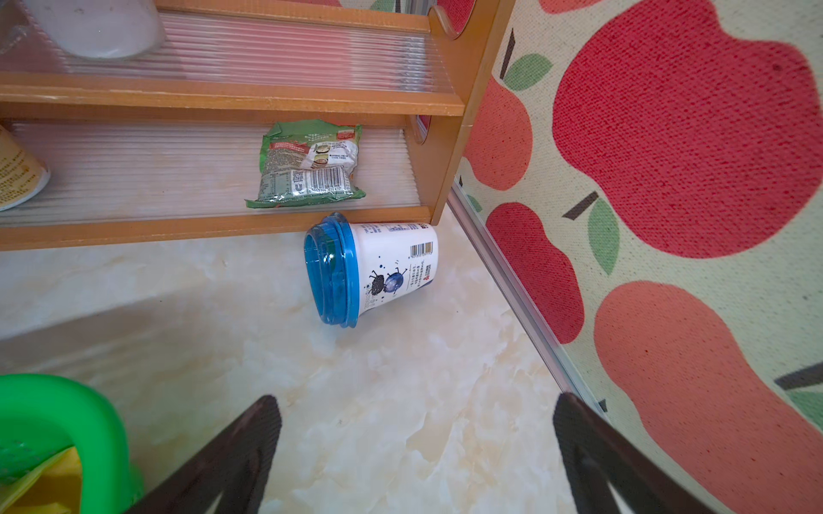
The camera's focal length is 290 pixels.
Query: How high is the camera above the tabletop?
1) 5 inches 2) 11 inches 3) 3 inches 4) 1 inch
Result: 2) 11 inches
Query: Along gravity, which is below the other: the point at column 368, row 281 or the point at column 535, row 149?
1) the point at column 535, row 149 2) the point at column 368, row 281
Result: 2) the point at column 368, row 281
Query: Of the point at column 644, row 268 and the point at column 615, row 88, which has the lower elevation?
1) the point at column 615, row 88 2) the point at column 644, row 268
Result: 2) the point at column 644, row 268
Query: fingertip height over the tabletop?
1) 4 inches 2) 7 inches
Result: 2) 7 inches
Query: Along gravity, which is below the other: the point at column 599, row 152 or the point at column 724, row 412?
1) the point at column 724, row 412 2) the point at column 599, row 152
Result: 1) the point at column 724, row 412
